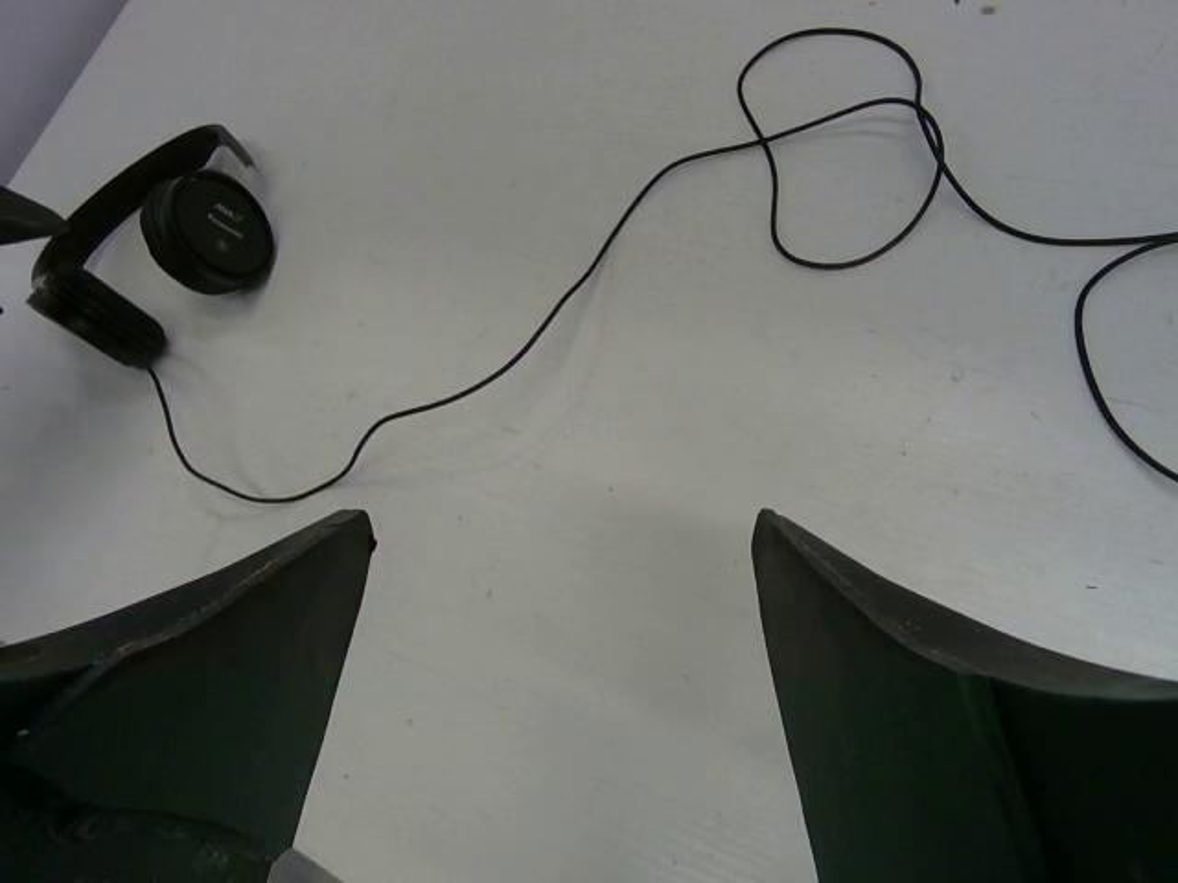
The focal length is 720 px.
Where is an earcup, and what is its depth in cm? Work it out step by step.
Pixel: (70, 295)
Opposite edges: (86, 340), (116, 293)
Size in the image = √((116 - 86)² + (340 - 293)²) = 56 px
True size ≈ 3.3 cm
Depth = focal length · true size / size in the image = 720 · 3.3 / 56 = 42.4 cm
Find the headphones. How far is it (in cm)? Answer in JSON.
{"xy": [207, 229], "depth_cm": 41.5}
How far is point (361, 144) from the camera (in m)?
0.47
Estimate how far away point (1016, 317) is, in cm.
29.1
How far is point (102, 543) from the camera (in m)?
0.42
